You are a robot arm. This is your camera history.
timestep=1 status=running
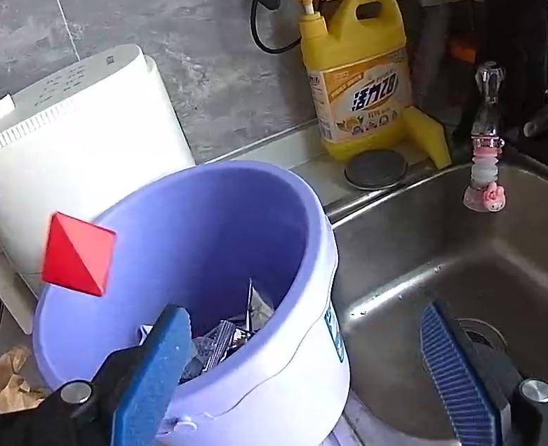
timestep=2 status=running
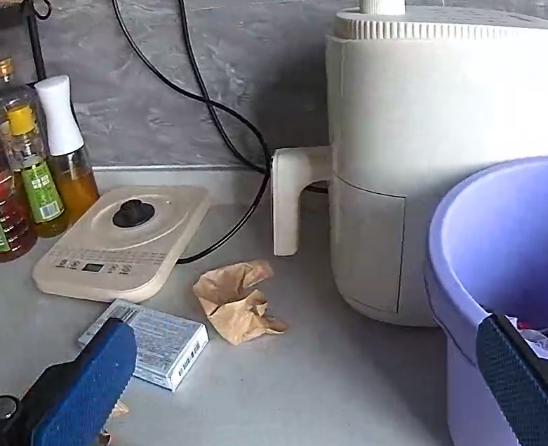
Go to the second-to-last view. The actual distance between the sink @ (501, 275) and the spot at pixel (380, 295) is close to 7.0 inches.
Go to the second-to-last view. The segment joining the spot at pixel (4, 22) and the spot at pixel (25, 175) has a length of 10.7 inches.
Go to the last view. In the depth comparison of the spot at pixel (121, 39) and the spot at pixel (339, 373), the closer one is the spot at pixel (339, 373).
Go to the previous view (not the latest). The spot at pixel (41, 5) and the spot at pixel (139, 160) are 11.2 inches apart.
